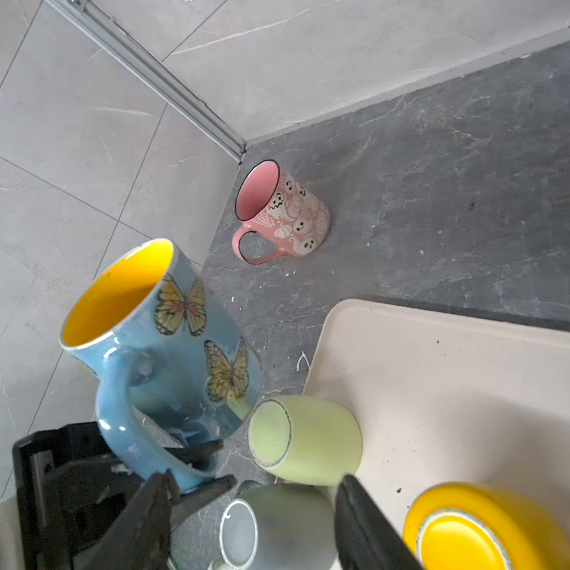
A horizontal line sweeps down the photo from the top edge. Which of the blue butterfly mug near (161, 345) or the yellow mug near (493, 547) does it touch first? the blue butterfly mug
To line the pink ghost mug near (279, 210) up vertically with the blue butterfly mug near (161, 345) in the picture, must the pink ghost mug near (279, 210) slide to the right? no
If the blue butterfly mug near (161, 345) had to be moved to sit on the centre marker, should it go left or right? right
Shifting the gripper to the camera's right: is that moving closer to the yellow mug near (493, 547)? yes
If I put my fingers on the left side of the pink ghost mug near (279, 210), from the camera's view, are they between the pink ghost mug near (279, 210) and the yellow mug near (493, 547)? no
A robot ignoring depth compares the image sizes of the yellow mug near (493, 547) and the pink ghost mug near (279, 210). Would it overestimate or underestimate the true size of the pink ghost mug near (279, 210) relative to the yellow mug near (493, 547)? underestimate
